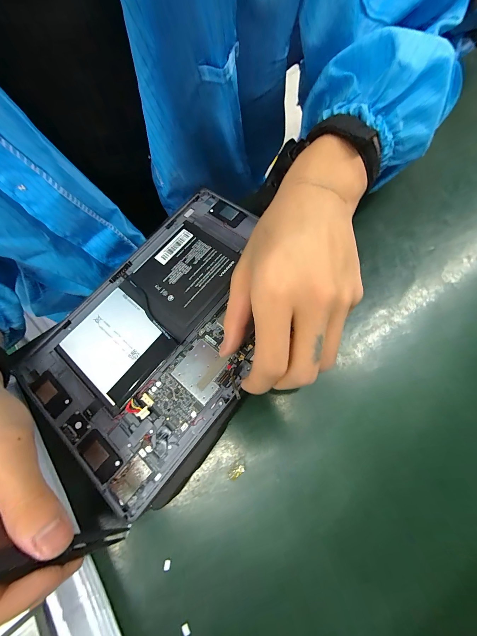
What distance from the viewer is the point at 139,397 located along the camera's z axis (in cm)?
19.9

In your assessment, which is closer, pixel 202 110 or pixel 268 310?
pixel 268 310

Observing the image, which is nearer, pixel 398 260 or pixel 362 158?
pixel 362 158

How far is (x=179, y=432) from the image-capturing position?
0.19m

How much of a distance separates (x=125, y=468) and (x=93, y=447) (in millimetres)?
31

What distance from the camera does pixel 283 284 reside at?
0.445 feet

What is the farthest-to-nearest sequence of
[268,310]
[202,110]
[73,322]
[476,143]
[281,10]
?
[476,143] → [73,322] → [202,110] → [281,10] → [268,310]

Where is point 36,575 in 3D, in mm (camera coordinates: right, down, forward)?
(-97, 124, 119)

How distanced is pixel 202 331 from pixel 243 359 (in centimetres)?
4.3

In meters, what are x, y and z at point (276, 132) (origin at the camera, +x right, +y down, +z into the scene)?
(0.043, -0.208, 0.276)

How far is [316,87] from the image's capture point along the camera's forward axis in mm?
197

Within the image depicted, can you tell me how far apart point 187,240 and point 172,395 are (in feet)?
0.50

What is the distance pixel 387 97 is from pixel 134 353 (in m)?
0.28

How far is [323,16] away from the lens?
177 millimetres

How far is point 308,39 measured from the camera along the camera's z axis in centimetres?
18.5

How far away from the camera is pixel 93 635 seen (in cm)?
15.7

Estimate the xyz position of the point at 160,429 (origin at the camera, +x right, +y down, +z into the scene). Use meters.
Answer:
(-0.060, 0.086, 0.189)

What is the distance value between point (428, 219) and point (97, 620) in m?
0.43

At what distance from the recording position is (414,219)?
0.26 metres

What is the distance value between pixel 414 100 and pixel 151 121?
192 mm

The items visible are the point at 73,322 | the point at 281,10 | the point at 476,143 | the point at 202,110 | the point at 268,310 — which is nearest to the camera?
the point at 268,310

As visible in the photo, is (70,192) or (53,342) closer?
(70,192)

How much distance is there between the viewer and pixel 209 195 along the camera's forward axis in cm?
26.8
